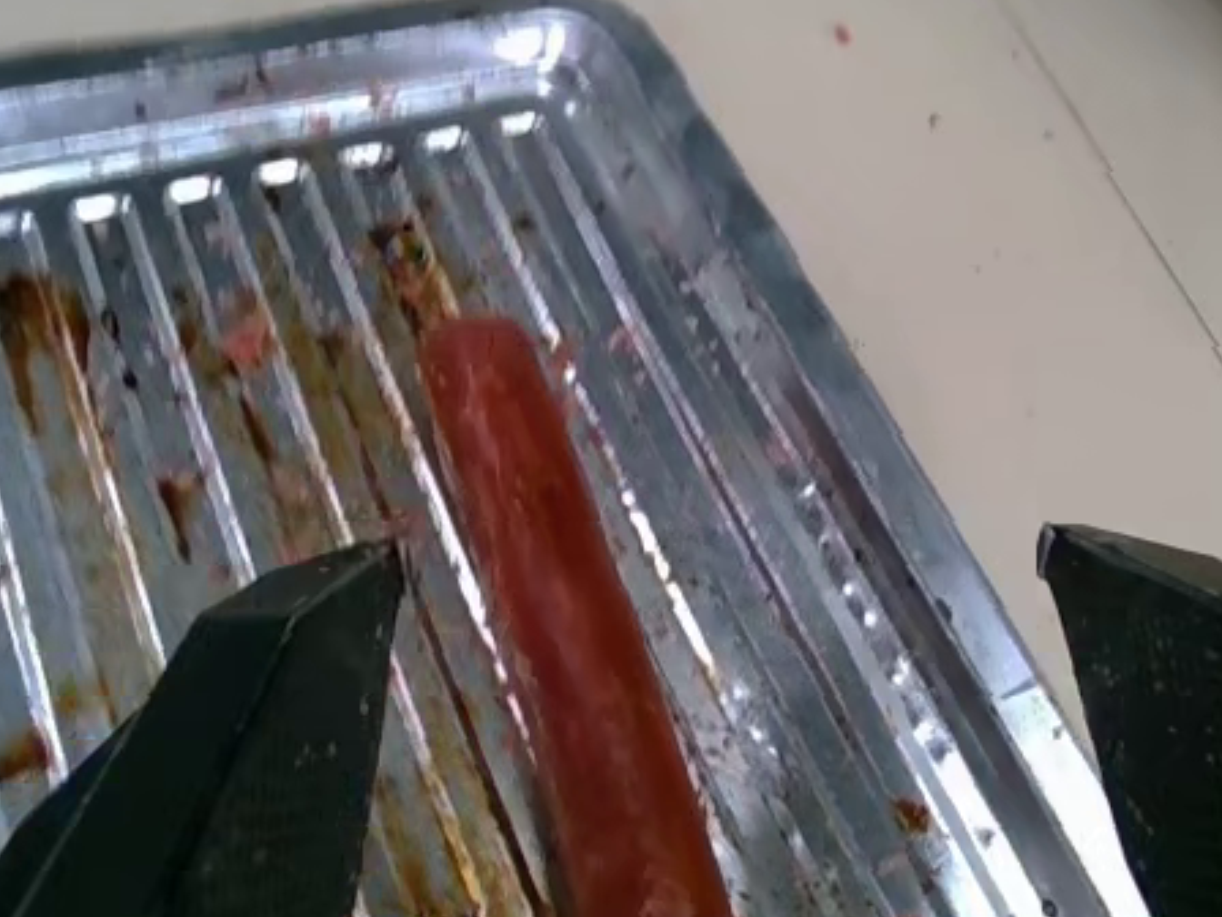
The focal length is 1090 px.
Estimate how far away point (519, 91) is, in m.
0.18
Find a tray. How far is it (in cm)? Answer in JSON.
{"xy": [61, 126], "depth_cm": 15.5}
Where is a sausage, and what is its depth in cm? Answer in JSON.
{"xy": [582, 694], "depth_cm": 13.1}
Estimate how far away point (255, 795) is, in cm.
6.6
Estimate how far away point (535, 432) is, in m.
0.14
